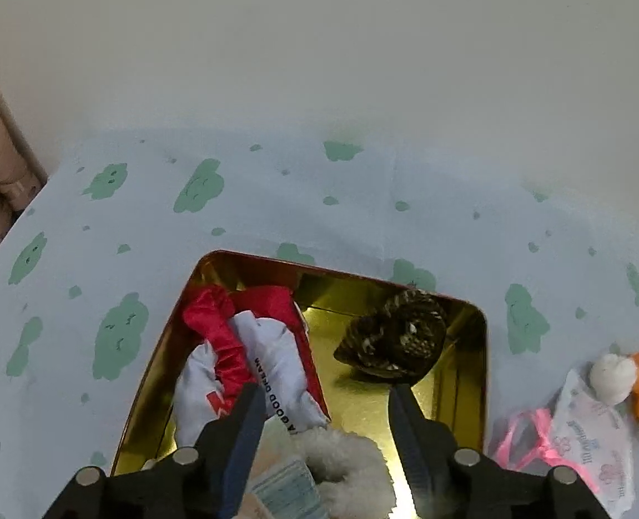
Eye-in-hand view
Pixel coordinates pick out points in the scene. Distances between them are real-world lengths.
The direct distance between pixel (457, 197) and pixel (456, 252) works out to 6.7 cm.
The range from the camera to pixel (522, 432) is 17.8 cm.
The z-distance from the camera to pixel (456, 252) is 26.5 cm.
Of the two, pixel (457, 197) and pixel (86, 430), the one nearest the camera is pixel (86, 430).
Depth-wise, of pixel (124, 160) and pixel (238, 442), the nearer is pixel (238, 442).
